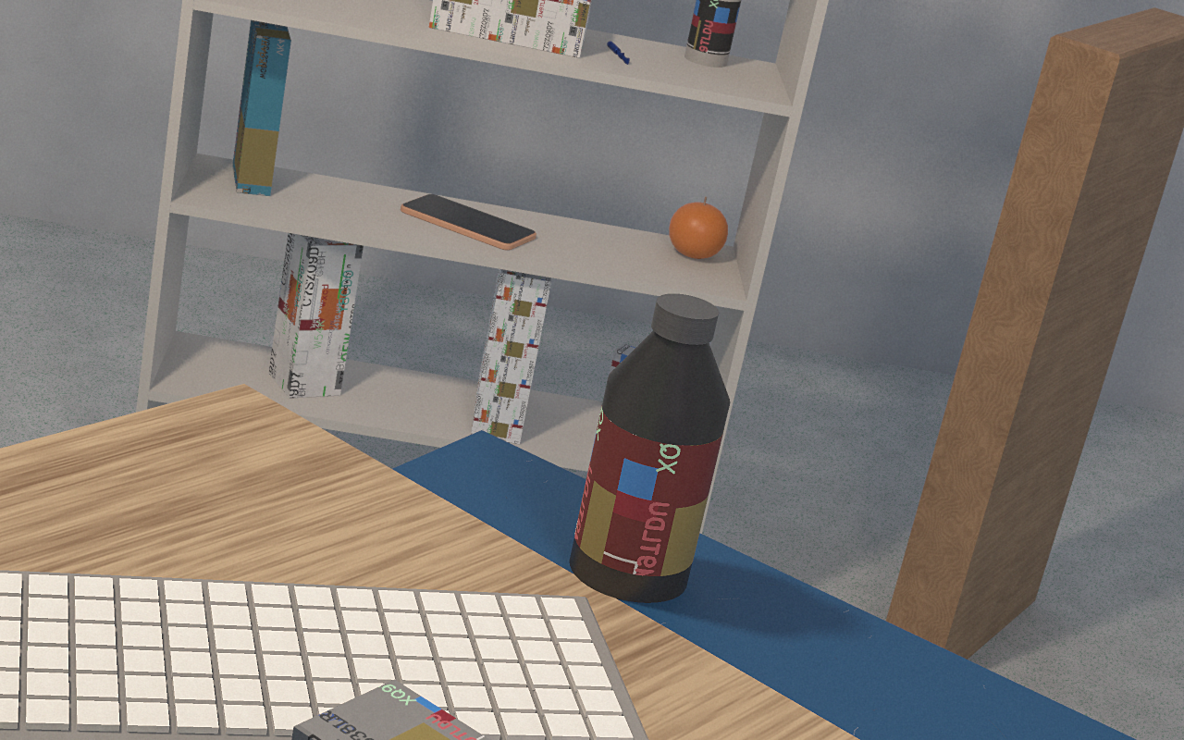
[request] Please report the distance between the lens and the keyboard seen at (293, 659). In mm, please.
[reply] 860mm
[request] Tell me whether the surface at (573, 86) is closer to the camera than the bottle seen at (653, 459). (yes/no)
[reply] No
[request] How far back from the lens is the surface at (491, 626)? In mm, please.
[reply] 914mm
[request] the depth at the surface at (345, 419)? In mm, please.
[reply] 2425mm
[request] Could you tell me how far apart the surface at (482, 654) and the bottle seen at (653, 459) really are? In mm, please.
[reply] 133mm
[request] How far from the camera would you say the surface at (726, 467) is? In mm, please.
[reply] 3095mm
